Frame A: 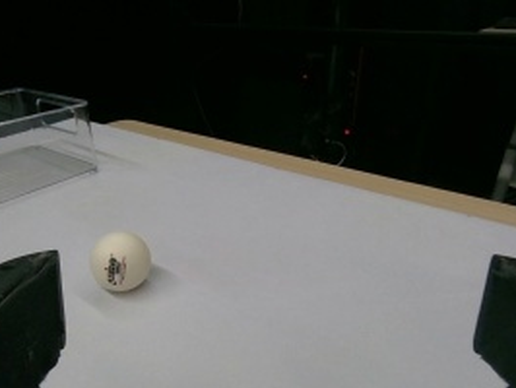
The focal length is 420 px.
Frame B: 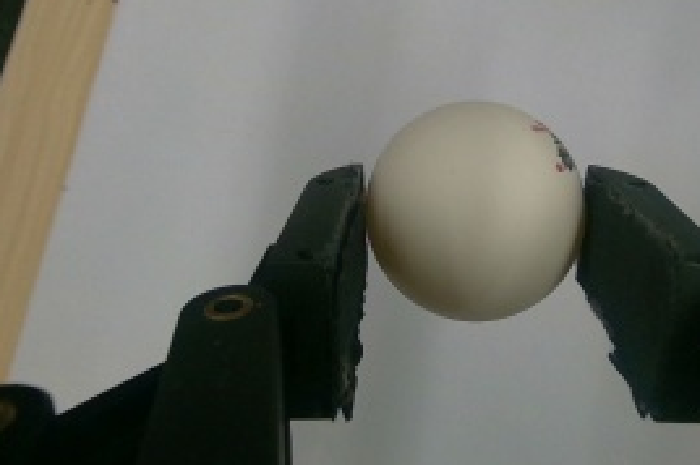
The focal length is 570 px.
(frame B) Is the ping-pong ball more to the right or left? right
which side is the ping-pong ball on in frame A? left
